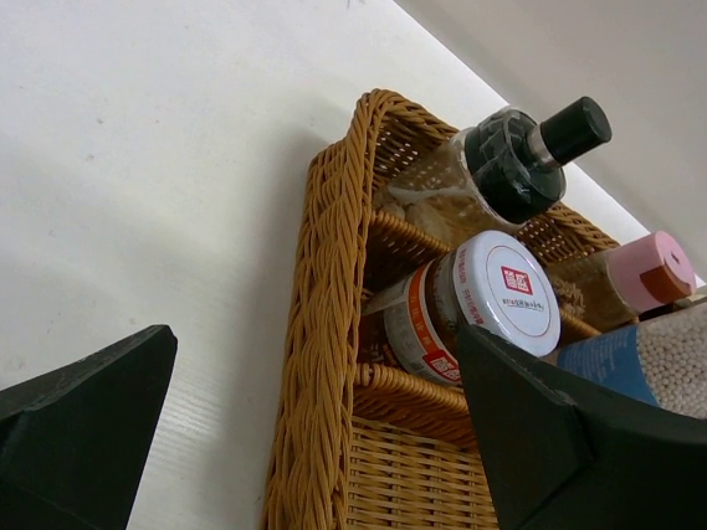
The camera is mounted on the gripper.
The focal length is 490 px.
Query: Check if the spot at pixel x=421, y=444 is closer to camera than the spot at pixel x=104, y=274. (yes/no)
Result: no
Query: Check if the spot at pixel x=234, y=169 is closer to camera than the spot at pixel x=298, y=370. (yes/no)
Result: no
Query: Check if the spot at pixel x=700, y=200 is closer to camera than the spot at pixel x=467, y=154. (yes/no)
Result: no
